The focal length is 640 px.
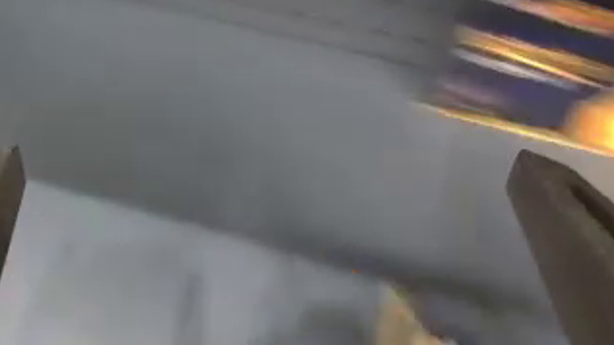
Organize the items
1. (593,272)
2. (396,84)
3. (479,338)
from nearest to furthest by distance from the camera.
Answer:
(593,272), (479,338), (396,84)

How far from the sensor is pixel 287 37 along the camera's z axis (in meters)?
0.416

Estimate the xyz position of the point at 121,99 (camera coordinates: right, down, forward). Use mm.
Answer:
(-114, -44, 375)

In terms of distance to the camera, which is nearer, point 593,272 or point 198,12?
point 593,272

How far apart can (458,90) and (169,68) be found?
179mm

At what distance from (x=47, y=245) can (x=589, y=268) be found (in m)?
0.281

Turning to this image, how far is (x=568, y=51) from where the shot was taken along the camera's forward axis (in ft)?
1.226

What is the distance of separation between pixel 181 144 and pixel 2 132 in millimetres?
106

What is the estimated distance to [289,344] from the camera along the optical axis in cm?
30.7

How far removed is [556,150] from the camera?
1.351 ft

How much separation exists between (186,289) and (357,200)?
0.107 m

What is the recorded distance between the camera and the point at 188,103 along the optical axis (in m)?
0.380

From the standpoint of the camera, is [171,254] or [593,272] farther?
[171,254]

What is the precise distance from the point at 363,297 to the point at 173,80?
0.574 ft

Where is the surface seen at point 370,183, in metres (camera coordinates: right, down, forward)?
(0.035, 0.006, 0.366)

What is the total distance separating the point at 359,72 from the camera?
1.347 ft

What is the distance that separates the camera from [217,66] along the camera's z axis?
397 mm

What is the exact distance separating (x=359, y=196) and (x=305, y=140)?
4.7 cm

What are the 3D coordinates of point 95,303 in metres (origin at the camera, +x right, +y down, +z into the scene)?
(-0.106, 0.065, 0.304)

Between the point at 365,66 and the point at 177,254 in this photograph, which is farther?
the point at 365,66

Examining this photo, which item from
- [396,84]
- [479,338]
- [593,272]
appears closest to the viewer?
[593,272]

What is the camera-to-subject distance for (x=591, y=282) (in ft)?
0.342

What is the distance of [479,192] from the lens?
0.374 metres
